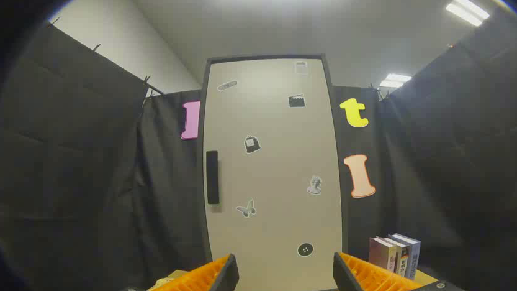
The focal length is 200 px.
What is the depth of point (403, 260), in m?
0.552
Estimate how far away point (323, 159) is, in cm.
52.9
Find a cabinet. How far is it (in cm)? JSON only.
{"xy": [271, 175], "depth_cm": 51.2}
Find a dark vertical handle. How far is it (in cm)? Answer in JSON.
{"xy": [212, 177], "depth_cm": 48.7}
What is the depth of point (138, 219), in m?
1.032
